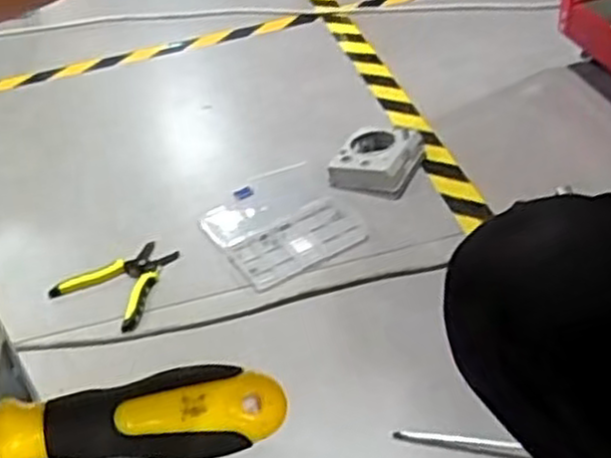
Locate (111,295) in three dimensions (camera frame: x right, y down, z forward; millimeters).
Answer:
(-250, 85, 969)

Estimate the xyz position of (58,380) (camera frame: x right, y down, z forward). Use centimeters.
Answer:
(-28.4, 17.5, 86.3)

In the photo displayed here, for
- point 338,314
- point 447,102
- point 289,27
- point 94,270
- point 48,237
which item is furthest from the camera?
point 289,27

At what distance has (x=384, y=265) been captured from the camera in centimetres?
95.0

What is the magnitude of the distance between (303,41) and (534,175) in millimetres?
644

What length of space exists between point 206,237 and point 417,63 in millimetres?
531

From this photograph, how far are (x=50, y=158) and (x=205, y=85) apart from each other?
0.32 metres

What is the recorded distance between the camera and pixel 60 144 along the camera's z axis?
4.260 ft

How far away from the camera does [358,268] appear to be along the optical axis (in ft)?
3.12

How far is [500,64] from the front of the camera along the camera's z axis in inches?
51.00

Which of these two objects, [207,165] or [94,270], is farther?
[207,165]

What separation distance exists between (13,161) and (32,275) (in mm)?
345

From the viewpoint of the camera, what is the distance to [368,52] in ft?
4.56

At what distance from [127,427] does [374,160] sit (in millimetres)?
828

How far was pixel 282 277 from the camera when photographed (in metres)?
0.96

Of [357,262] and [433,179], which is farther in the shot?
[433,179]

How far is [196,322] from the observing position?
909mm

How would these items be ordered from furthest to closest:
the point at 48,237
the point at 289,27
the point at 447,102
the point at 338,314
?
1. the point at 289,27
2. the point at 447,102
3. the point at 48,237
4. the point at 338,314

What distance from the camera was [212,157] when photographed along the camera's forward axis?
1202 millimetres

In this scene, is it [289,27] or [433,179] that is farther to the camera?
[289,27]

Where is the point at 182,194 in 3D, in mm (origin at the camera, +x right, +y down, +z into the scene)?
(-184, -52, 1133)

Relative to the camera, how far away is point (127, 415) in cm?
26.7

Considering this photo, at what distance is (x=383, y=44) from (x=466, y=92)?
0.661 feet
